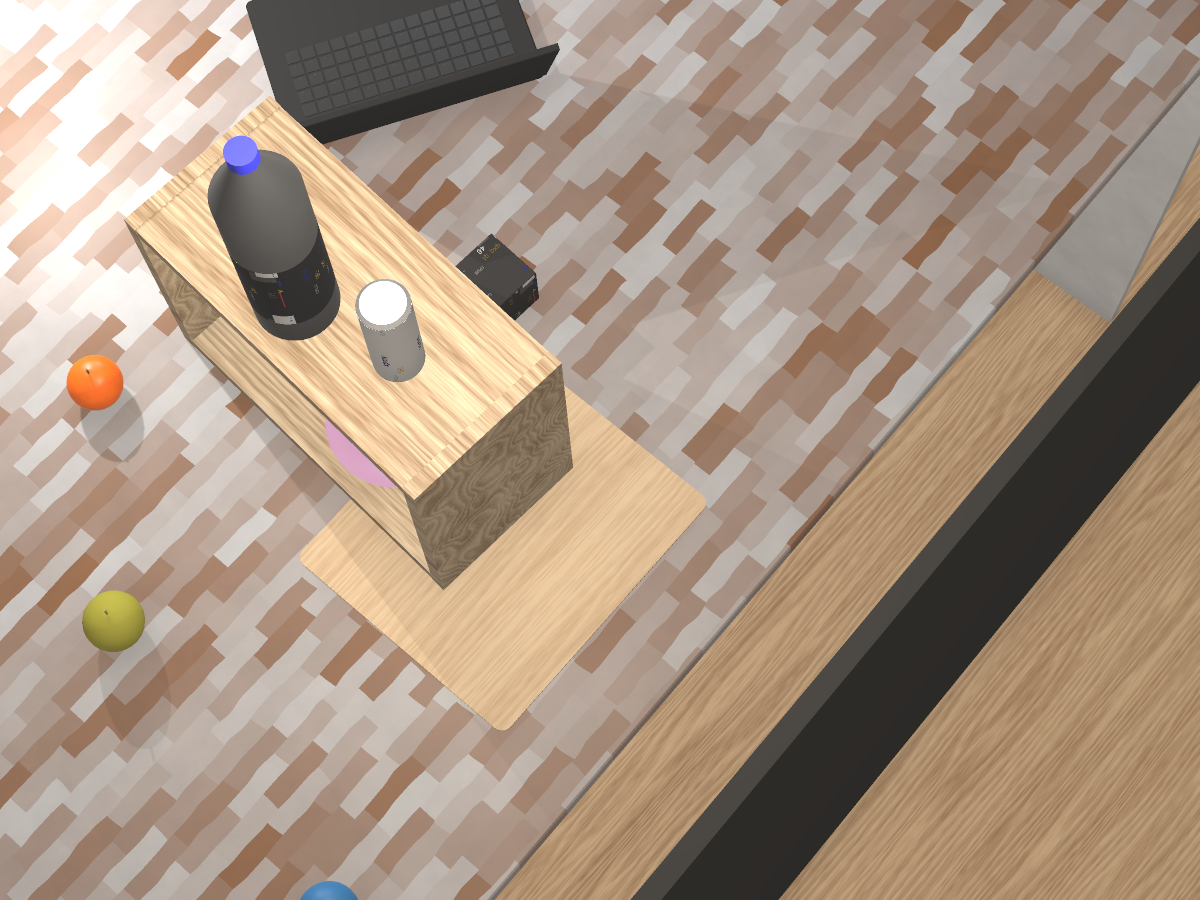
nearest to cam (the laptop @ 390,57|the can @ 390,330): The can
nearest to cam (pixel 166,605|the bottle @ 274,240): The bottle @ 274,240
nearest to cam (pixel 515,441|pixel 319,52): Pixel 515,441
